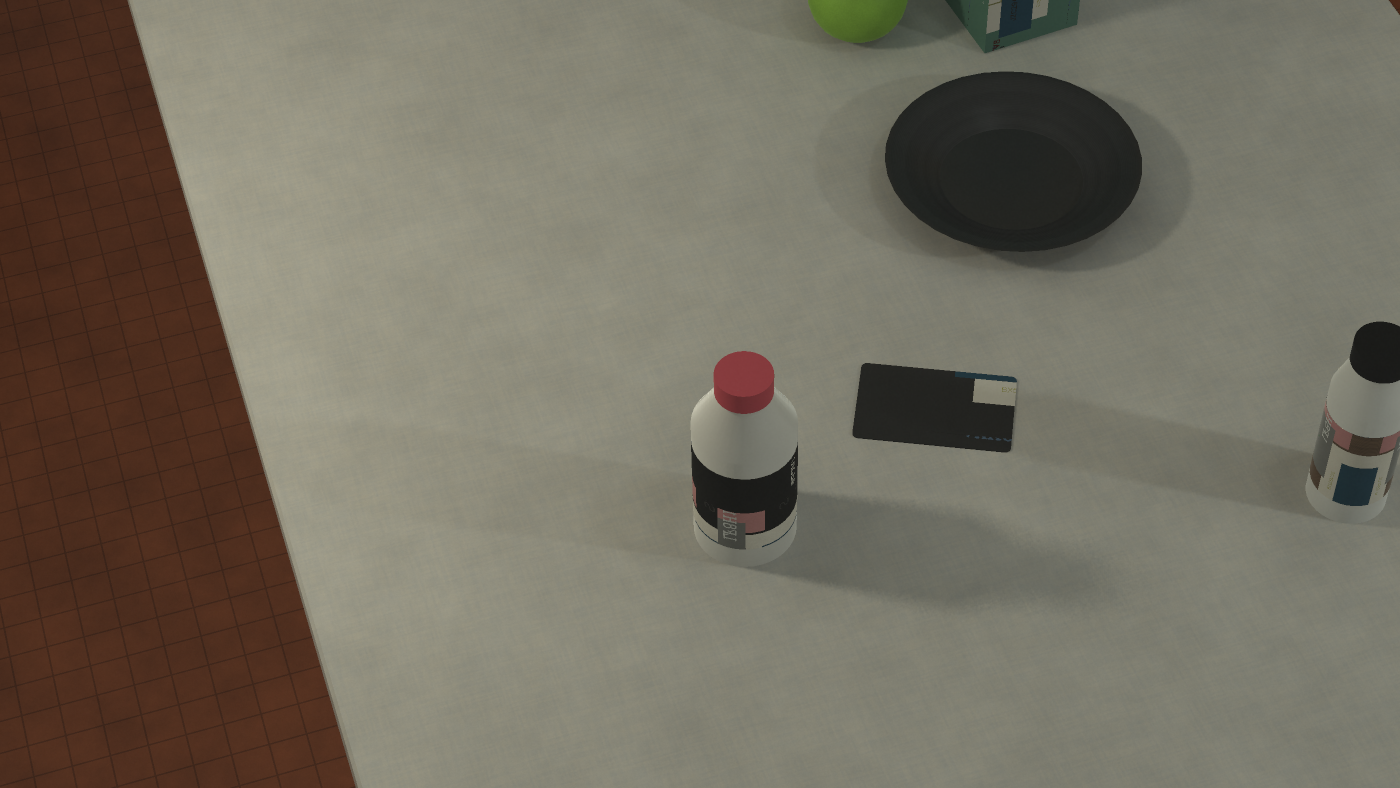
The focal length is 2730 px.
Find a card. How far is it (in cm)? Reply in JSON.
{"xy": [935, 407], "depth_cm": 149.1}
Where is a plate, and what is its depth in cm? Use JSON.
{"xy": [1013, 161], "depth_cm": 161.0}
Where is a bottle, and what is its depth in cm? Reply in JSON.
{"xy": [744, 464], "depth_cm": 135.9}
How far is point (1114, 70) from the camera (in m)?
1.67
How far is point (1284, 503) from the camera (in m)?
1.45
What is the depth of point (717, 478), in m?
1.37
